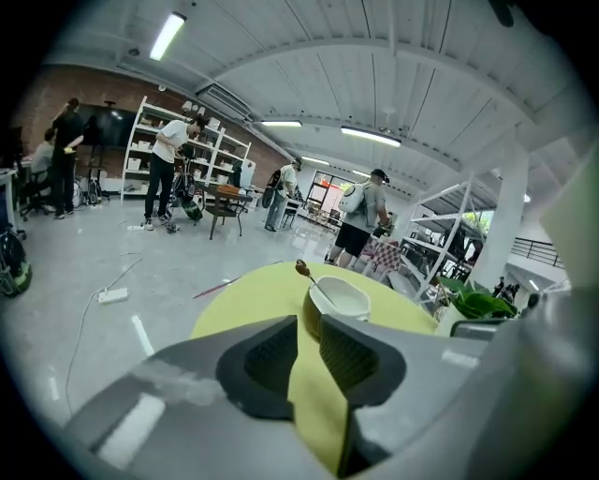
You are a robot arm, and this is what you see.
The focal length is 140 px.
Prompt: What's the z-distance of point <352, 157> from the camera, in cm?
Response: roughly 367 cm

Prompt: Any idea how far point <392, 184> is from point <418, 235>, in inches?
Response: roughly 104 in

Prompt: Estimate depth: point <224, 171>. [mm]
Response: roughly 3341 mm

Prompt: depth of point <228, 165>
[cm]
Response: roughly 320 cm

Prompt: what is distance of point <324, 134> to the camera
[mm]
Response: roughly 3063 mm

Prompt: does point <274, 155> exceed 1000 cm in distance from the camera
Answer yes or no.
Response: no

